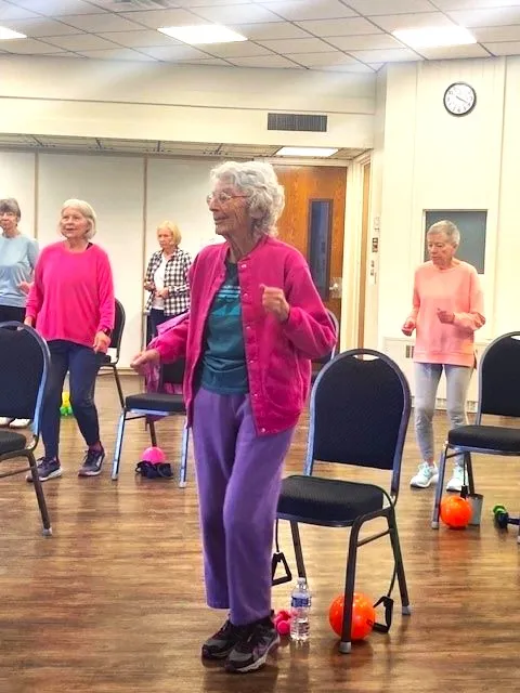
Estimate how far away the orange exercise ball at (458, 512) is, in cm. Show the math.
Endpoints: (456, 494), (456, 529)
Real span ≈ 16.5 cm
Span in the image = 529 - 494 = 35 px
Focal length ≈ 930 px
Distance = focal length * real span / span in the image = 930 * 16.5 / 35 = 438.4 cm
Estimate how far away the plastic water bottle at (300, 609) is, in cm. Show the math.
Endpoints: (301, 577), (298, 641)
Real span ≈ 20.8 cm
Span in the image = sqrt((301 - 298)^2 + (641 - 577)^2) = 64 px
Distance = focal length * real span / span in the image = 930 * 20.8 / 64 = 302.2 cm
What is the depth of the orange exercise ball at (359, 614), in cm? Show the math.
Endpoints: (356, 593), (356, 641)
Real span ≈ 15.8 cm
Span in the image = 641 - 593 = 48 px
Distance = focal length * real span / span in the image = 930 * 15.8 / 48 = 306.1 cm
